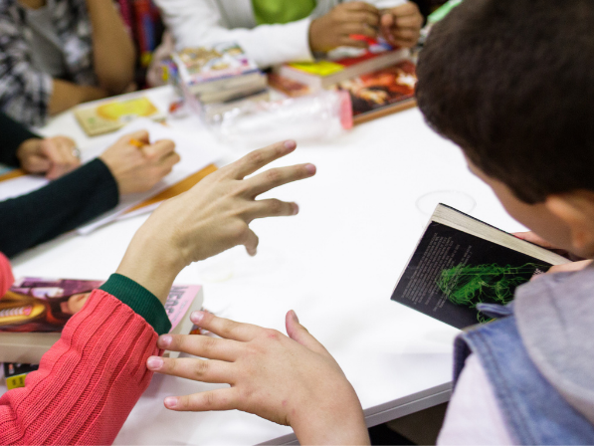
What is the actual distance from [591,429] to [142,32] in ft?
7.71

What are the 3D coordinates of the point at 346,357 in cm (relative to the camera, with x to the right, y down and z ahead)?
(6, 17, 58)

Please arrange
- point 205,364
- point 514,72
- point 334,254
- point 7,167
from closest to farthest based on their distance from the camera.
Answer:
point 514,72 < point 205,364 < point 334,254 < point 7,167

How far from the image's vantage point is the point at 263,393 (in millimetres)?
491

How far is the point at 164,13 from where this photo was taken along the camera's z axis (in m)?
1.48

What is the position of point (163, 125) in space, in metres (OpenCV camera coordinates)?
(-0.34, -0.24, 1.15)

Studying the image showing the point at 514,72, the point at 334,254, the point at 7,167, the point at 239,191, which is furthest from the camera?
the point at 7,167

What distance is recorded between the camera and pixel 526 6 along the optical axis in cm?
34

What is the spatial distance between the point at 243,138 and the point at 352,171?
0.95 ft

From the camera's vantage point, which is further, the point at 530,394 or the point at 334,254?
the point at 334,254

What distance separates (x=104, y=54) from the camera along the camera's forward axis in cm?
159

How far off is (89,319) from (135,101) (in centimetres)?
92

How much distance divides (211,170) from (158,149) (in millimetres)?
117

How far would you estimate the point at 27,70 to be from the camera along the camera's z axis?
1.30m

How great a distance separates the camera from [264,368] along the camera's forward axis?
51 centimetres

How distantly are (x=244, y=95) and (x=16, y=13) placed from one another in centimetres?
82

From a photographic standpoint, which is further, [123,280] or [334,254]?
[334,254]

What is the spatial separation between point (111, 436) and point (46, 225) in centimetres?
45

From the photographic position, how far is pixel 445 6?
1.47 meters

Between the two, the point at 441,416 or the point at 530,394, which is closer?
the point at 530,394

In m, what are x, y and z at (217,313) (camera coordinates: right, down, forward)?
(-0.11, 0.13, 0.65)

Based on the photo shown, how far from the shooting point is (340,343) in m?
0.59

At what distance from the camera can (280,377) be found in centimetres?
50
